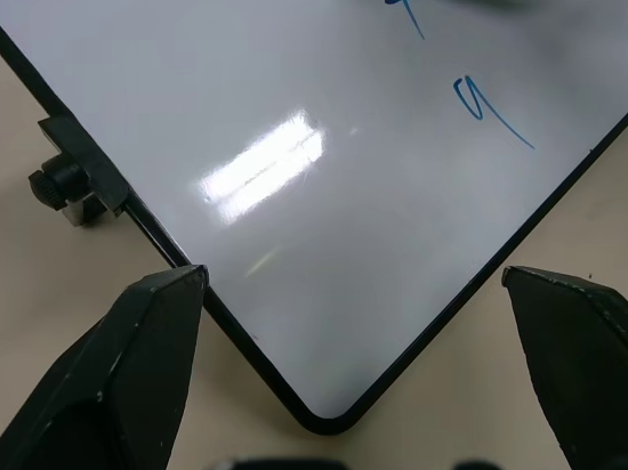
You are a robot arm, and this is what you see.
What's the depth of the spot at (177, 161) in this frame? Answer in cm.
Approximately 14.4 centimetres.
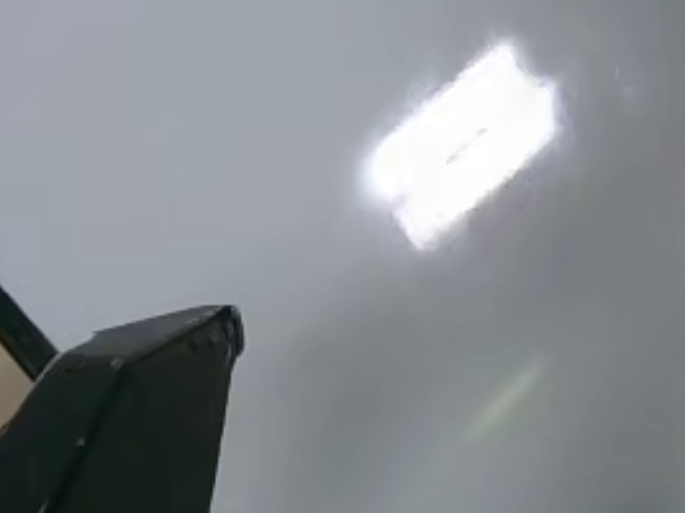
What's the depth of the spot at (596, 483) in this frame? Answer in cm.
Approximately 15.5 centimetres.
